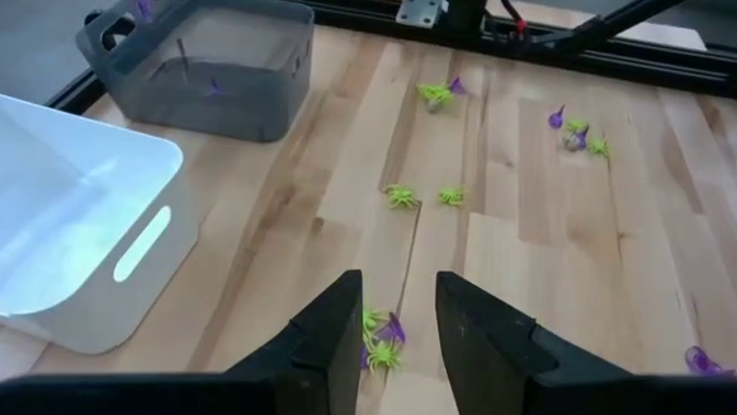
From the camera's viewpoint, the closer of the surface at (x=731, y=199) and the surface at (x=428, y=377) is the surface at (x=428, y=377).
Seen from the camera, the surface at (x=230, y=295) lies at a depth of 12 inches.
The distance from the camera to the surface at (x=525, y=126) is 18 inches.
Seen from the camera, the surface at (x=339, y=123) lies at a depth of 17 inches.
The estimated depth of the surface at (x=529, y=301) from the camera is 12 inches.
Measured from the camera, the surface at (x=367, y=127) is 17 inches away.
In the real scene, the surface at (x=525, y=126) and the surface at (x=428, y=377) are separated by 12 inches, point to point.
